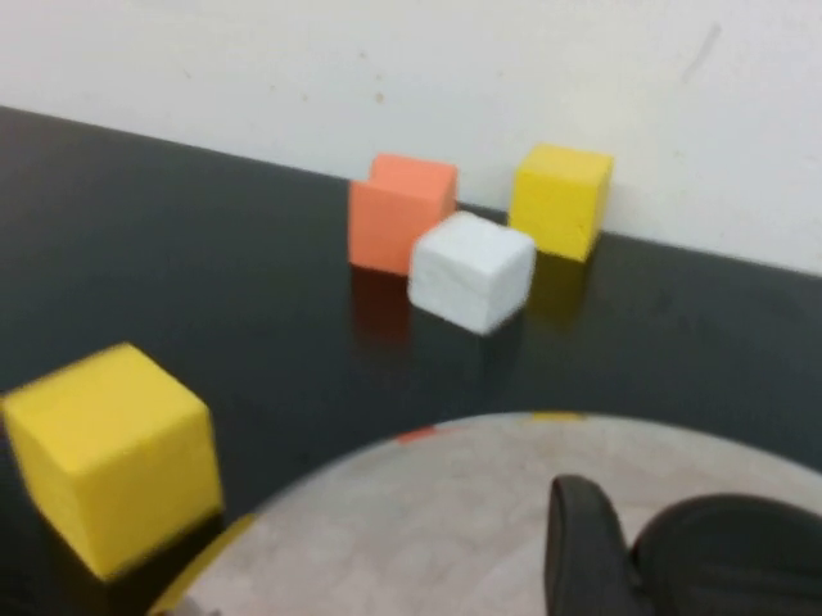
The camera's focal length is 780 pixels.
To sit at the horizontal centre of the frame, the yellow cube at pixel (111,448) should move right.
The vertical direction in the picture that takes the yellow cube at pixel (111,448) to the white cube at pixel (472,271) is up.
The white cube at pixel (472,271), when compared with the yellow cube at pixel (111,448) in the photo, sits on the right.
